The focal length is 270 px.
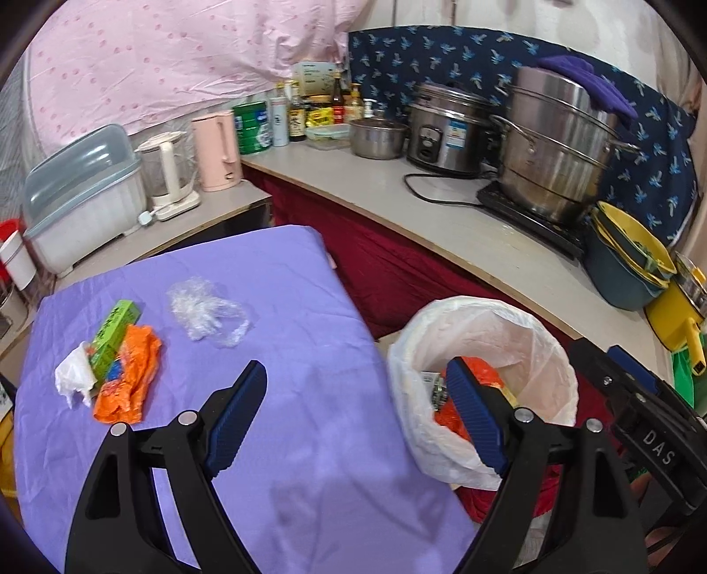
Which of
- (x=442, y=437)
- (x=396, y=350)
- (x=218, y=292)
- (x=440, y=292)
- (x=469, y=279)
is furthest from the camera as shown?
(x=440, y=292)

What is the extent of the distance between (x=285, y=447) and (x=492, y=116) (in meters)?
0.628

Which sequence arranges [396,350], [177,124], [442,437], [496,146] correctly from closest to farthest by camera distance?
1. [442,437]
2. [396,350]
3. [177,124]
4. [496,146]

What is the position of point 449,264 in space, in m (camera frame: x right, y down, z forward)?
(0.169, -0.040, 0.465)

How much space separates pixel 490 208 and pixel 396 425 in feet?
1.728

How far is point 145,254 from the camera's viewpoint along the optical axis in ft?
1.622

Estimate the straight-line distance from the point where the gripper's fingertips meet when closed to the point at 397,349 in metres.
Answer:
0.177

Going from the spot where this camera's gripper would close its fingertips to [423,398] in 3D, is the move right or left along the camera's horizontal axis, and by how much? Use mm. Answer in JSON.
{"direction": "right", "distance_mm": 71}

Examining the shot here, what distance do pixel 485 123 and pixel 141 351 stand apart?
34.89 inches

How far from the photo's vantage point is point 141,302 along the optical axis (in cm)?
34.8

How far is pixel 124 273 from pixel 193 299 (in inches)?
9.95

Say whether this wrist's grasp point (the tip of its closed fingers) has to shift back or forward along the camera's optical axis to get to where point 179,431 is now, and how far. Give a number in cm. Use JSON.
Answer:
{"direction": "back", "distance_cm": 6.9}

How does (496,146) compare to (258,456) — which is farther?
(496,146)

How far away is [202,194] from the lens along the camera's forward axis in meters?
0.708

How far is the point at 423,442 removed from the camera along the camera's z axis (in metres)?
0.223

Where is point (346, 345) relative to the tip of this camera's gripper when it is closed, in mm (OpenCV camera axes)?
(-10, 39, 206)

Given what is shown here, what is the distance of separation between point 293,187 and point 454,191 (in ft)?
1.490

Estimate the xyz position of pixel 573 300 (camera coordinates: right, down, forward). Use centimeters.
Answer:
(37.9, 2.3, 35.8)

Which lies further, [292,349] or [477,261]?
[477,261]

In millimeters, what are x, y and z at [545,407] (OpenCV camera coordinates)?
(274, 173, 290)

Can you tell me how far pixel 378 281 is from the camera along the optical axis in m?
0.721

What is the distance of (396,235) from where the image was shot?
54.7 centimetres

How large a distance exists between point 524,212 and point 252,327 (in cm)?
56.3

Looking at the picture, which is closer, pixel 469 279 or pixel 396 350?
pixel 396 350

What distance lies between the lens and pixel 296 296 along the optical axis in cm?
39.2

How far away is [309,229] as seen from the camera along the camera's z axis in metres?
0.538

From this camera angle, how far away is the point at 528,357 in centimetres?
34.6
